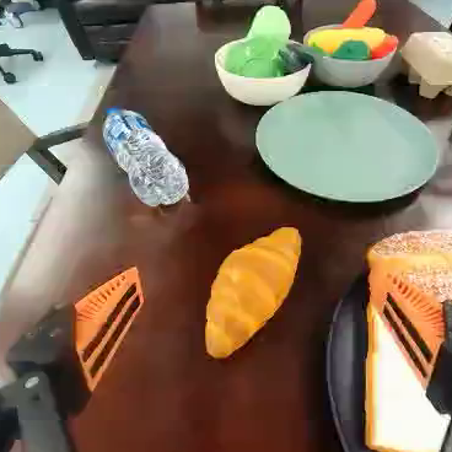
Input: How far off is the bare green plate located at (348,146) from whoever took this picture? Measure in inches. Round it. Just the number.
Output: 17
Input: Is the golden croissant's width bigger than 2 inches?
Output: yes
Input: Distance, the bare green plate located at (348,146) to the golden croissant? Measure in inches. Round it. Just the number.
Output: 11
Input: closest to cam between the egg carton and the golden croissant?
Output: golden croissant
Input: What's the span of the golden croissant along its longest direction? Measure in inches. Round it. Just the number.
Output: 5
